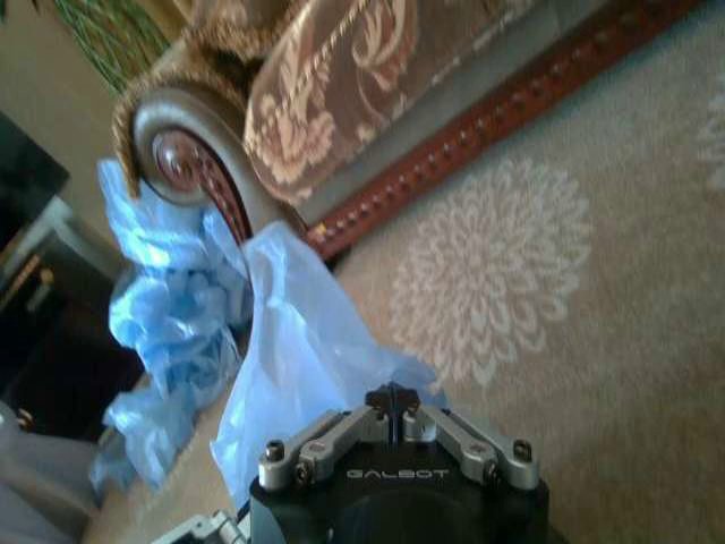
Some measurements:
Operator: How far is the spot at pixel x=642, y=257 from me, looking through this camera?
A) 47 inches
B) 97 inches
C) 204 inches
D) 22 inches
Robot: D) 22 inches
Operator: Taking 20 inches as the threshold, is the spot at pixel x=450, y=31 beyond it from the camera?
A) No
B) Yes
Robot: B) Yes
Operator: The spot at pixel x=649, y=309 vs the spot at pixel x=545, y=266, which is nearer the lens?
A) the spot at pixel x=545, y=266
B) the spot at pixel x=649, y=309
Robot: B) the spot at pixel x=649, y=309
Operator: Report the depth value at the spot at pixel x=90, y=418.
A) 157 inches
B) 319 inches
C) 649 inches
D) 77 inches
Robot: D) 77 inches
